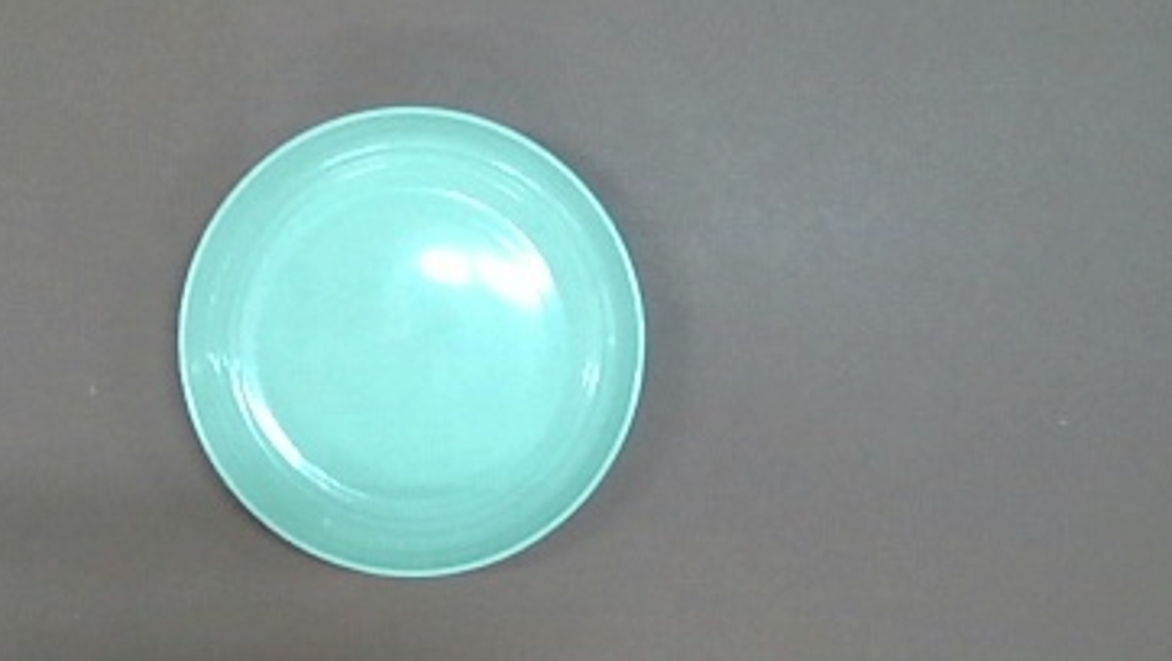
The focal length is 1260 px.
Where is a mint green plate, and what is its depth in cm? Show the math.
Location: (416, 296)
Edges: (411, 108), (411, 575)
Size in the image = 575 − 108 = 467 px
Actual size ≈ 20.0 cm
Depth = focal length × actual size ÷ size in the image = 1260 × 20.0 ÷ 467 = 54.0 cm
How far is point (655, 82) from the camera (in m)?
0.541
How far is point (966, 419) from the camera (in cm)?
55.7
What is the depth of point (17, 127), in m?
0.548
